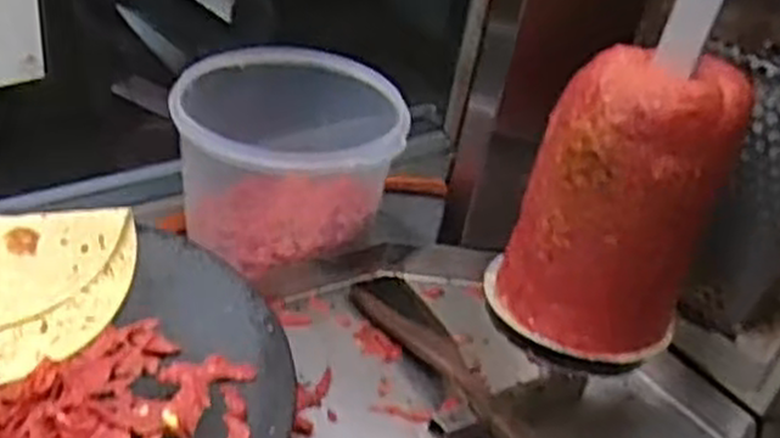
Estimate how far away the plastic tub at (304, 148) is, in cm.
83.2
